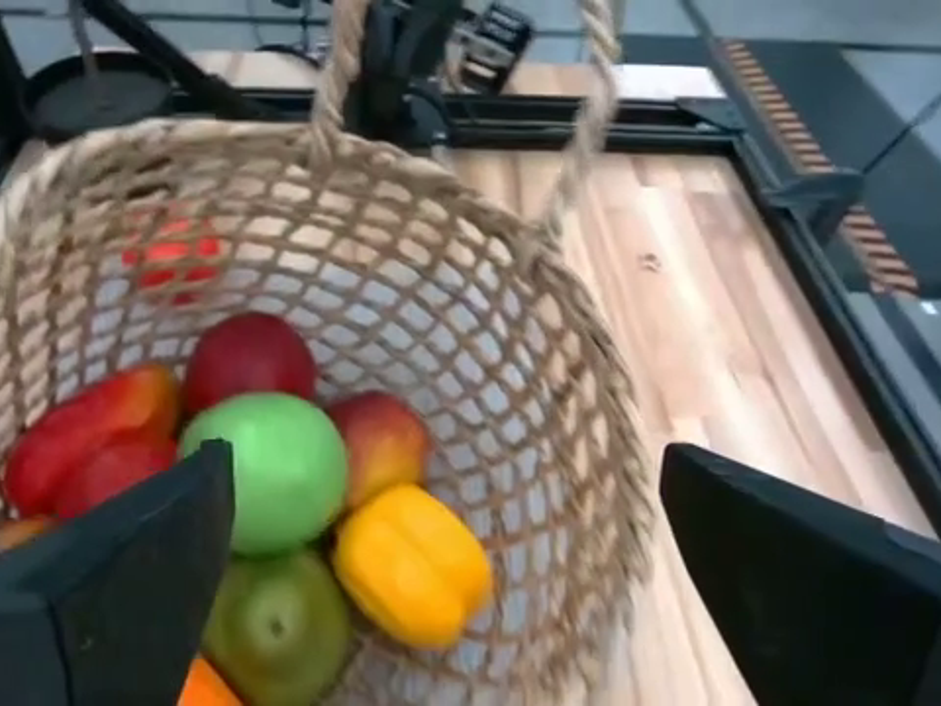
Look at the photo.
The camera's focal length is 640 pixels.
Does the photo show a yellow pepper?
yes

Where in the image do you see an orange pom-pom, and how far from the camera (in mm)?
I can't answer that: there isn't an orange pom-pom in the photo.

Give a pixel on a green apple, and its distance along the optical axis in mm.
275,467, 289 mm

